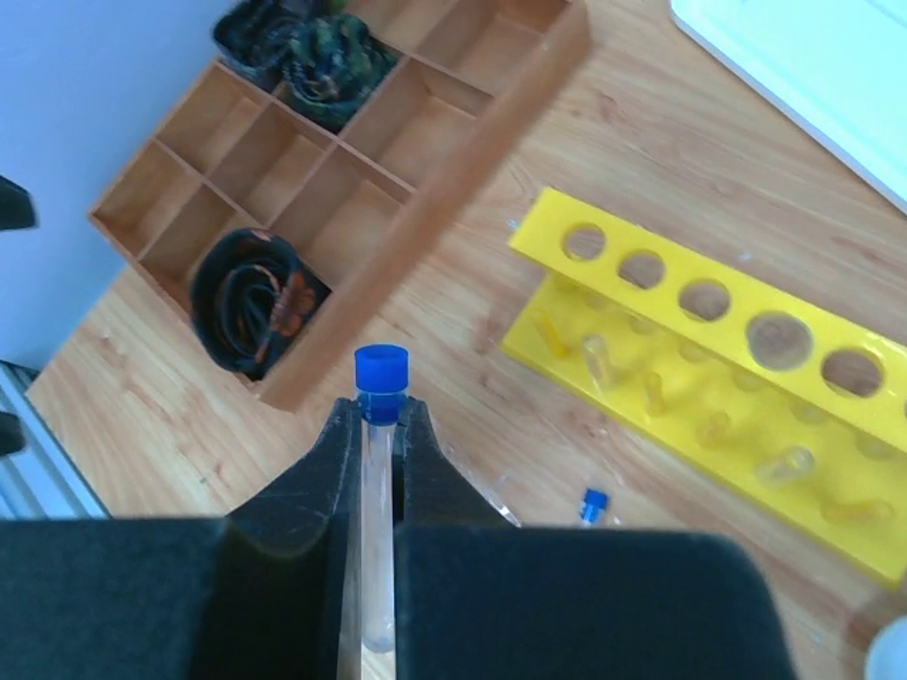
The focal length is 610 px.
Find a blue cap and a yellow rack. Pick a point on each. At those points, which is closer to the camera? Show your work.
Blue cap: pixel (380, 360), depth ≈ 13.8 cm
Yellow rack: pixel (839, 411), depth ≈ 24.4 cm
Depths: 13.8 < 24.4
Closer: blue cap
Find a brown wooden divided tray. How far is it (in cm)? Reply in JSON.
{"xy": [360, 191], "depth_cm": 47.7}
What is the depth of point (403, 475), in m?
0.096
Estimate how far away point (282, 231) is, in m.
0.451
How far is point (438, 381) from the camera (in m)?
0.408
